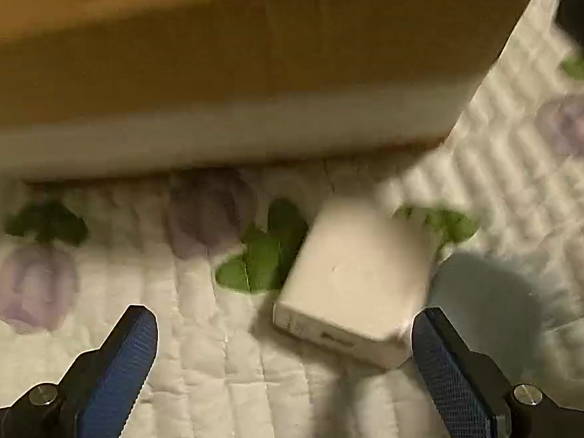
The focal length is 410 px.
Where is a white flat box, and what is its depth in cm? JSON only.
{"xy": [358, 289], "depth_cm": 13.4}
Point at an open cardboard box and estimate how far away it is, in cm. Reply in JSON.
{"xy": [192, 43], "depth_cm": 9.8}
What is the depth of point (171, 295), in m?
0.153
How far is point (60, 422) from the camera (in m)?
0.064
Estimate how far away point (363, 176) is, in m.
0.180
